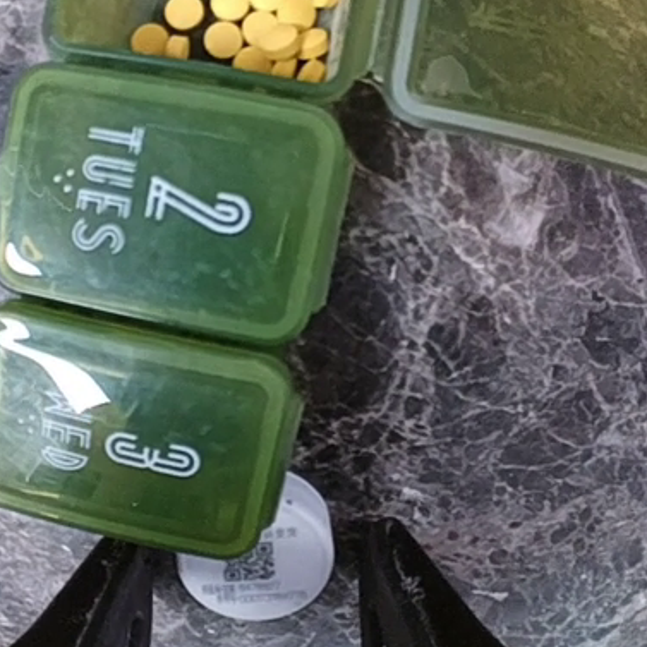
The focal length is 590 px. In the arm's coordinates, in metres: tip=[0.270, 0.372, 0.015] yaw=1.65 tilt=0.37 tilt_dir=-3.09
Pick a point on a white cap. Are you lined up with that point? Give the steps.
White cap: at (272, 582)
Going straight down, the gripper lands at: (255, 547)
Error right in the picture ~ 0.002 m
Error up in the picture ~ 0.000 m
Picture right, in the arm's axes = (cos(yaw), sin(yaw)) = (cos(1.65), sin(1.65)) = (-0.079, 0.997)
Picture up, in the arm's axes = (-sin(yaw), cos(yaw)) = (-0.997, -0.079)
Move = error right * picture right + error up * picture up = 0.002 * (-0.079, 0.997) + 0.000 * (-0.997, -0.079) = (0.000, 0.002) m
Goal = tip + move = (0.270, 0.372) + (0.000, 0.002) = (0.270, 0.374) m
Length of the move = sqrt(0.000**2 + 0.002**2) = 0.002 m
Lined up (within 0.02 m)? 0.002 < 0.02, so yes
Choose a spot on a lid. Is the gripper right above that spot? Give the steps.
Lid: at (119, 431)
Going straight down, the gripper lands at: (255, 547)
Error right in the picture ~ -0.016 m
Error up in the picture ~ 0.032 m
Picture right, in the arm's axes = (cos(yaw), sin(yaw)) = (cos(1.65), sin(1.65)) = (-0.079, 0.997)
Picture up, in the arm's axes = (-sin(yaw), cos(yaw)) = (-0.997, -0.079)
Move = error right * picture right + error up * picture up = -0.016 * (-0.079, 0.997) + 0.032 * (-0.997, -0.079) = (-0.031, -0.018) m
Goal = tip + move = (0.270, 0.372) + (-0.031, -0.018) = (0.239, 0.354) m
Length of the move = sqrt((-0.031)**2 + (-0.018)**2) = 0.036 m
Lined up (within 0.02 m)? 0.036 >= 0.02, so no
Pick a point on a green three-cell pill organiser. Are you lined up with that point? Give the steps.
Green three-cell pill organiser: at (172, 191)
Going straight down, the gripper lands at: (255, 547)
Error right in the picture ~ -0.009 m
Error up in the picture ~ 0.061 m
Picture right, in the arm's axes = (cos(yaw), sin(yaw)) = (cos(1.65), sin(1.65)) = (-0.079, 0.997)
Picture up, in the arm's axes = (-sin(yaw), cos(yaw)) = (-0.997, -0.079)
Move = error right * picture right + error up * picture up = -0.009 * (-0.079, 0.997) + 0.061 * (-0.997, -0.079) = (-0.060, -0.014) m
Goal = tip + move = (0.270, 0.372) + (-0.060, -0.014) = (0.210, 0.358) m
Length of the move = sqrt((-0.060)**2 + (-0.014)**2) = 0.062 m
Lined up (within 0.02 m)? 0.062 >= 0.02, so no
